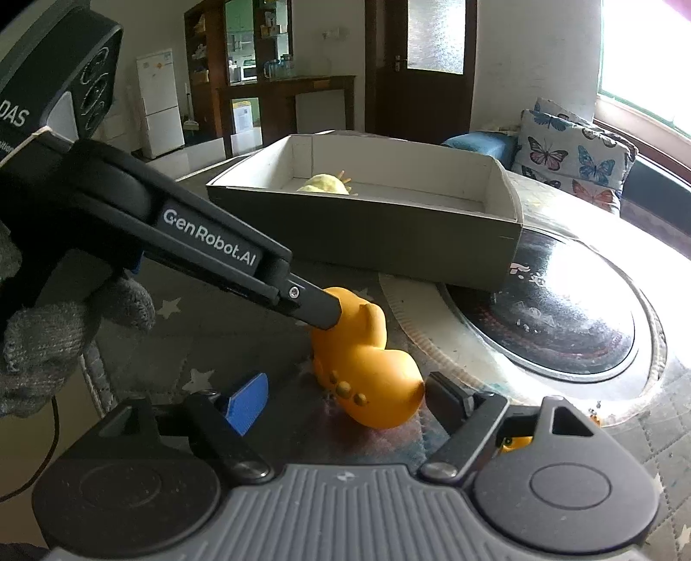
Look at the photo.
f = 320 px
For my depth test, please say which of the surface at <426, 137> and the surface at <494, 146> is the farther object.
The surface at <426, 137> sits farther back.
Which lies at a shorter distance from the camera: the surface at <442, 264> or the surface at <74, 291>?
The surface at <74, 291> is closest.
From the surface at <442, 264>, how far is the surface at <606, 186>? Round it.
156 centimeters
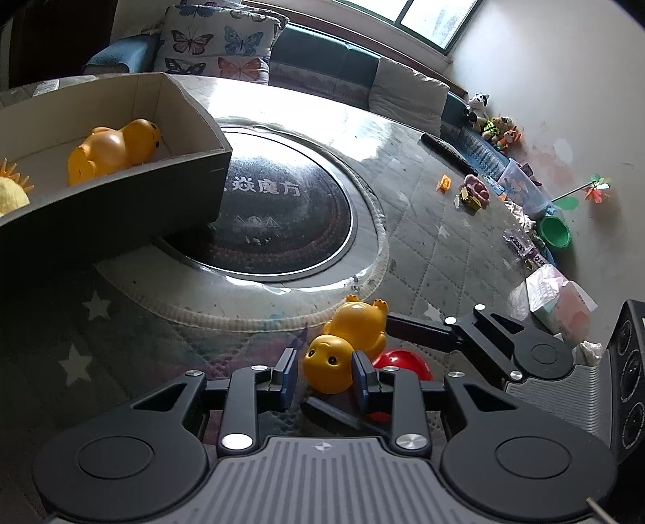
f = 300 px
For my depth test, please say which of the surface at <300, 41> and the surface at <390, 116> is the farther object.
The surface at <390, 116> sits farther back.
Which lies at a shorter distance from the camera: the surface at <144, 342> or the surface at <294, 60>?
The surface at <144, 342> is closest.
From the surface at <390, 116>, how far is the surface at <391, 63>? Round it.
41 centimeters
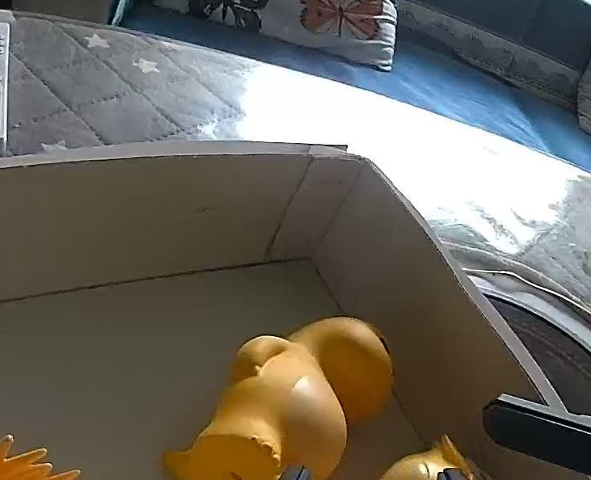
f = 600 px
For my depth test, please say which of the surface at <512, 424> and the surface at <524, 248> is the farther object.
The surface at <524, 248> sits farther back.
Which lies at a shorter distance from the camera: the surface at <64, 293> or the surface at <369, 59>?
The surface at <64, 293> is closest.
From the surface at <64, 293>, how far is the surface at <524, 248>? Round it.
32 centimeters
